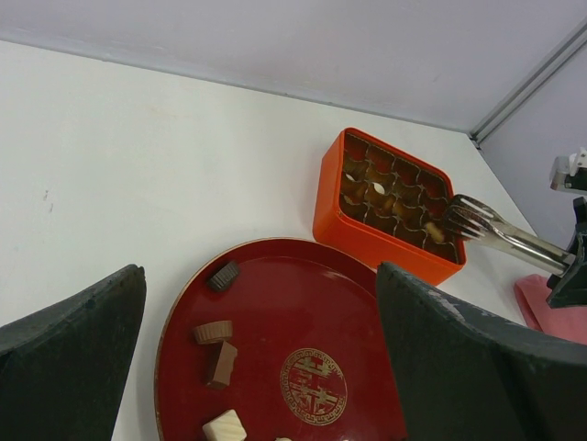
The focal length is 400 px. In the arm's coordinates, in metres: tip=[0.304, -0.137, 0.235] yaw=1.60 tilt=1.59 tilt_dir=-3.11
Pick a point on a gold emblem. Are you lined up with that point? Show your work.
Gold emblem: pixel (314, 386)
Going straight down, the gripper lands at: (162, 413)
Offset right in the picture ≈ 0.138 m
Offset up in the picture ≈ 0.041 m
Picture right, in the arm's axes = (cos(yaw), sin(yaw)) = (cos(1.60), sin(1.60)) = (-0.029, 1.000)
Picture up, in the arm's axes = (-sin(yaw), cos(yaw)) = (-1.000, -0.029)
Move = offset right × picture right + offset up × picture up = 0.138 × (-0.029, 1.000) + 0.041 × (-1.000, -0.029) = (-0.045, 0.137) m
Goal = tip + move = (0.304, -0.137) + (-0.045, 0.137) = (0.259, 0.000) m
Distance to move = √((-0.045)² + 0.137²) = 0.144 m
Lined up (within 0.02 m)? 0.144 ≥ 0.02, so no
